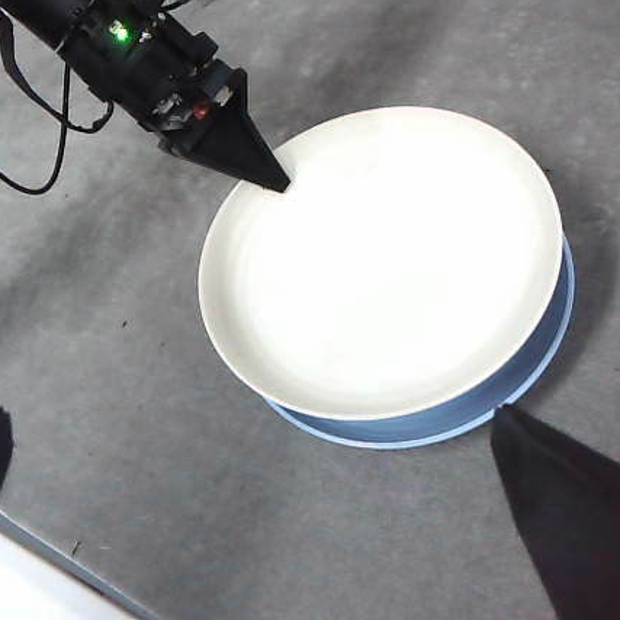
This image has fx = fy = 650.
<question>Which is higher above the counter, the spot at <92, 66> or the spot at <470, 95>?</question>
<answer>the spot at <92, 66></answer>
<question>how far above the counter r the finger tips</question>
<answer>24.6 cm</answer>
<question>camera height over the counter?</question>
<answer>35.5 cm</answer>
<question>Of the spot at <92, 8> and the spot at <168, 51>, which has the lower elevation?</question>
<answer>the spot at <168, 51></answer>
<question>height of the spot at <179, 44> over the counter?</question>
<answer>16.1 cm</answer>
